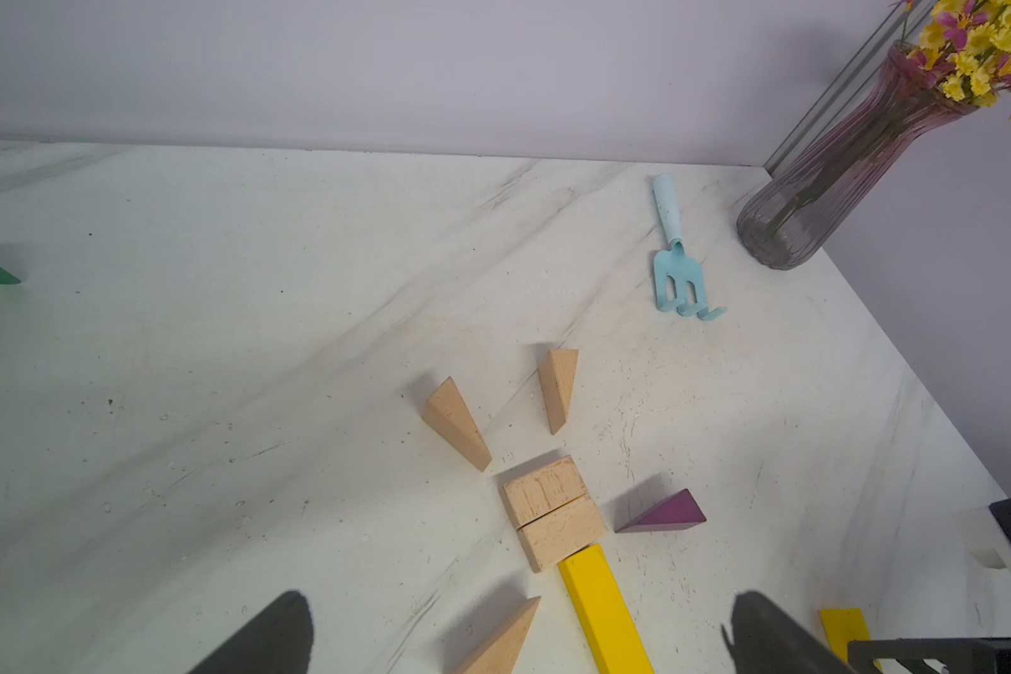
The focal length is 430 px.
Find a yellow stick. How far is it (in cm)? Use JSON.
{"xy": [609, 631], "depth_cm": 28.0}
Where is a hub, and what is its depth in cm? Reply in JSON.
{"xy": [553, 519], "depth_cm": 30.0}
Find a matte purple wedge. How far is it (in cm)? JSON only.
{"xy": [662, 512], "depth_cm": 31.6}
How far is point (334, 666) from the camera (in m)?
0.237
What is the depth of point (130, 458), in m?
0.251
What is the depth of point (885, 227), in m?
0.615
